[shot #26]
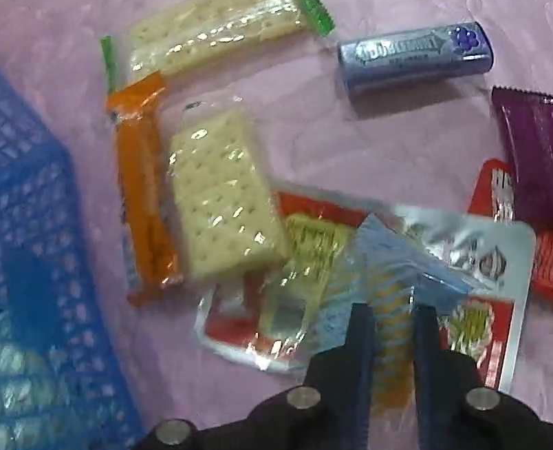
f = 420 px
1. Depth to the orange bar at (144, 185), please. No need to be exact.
179 millimeters.
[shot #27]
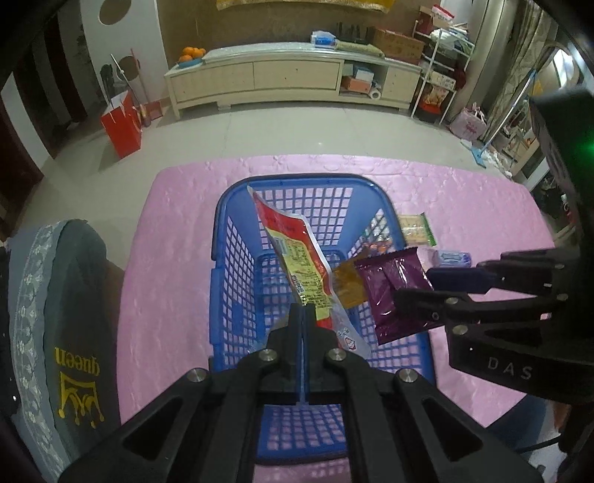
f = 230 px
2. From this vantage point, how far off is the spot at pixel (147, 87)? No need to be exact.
1152 millimeters.
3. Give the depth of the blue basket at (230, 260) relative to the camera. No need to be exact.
214 millimeters.
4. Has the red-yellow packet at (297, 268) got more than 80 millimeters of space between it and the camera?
Yes.
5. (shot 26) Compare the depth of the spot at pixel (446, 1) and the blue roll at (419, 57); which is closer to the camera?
The blue roll at (419, 57).
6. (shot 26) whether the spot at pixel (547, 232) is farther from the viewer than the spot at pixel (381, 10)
No.
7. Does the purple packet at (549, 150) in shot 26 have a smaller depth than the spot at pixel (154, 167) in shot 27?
Yes.
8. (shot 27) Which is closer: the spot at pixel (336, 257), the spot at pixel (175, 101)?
The spot at pixel (336, 257).
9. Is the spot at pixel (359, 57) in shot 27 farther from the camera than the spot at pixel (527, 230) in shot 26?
Yes.
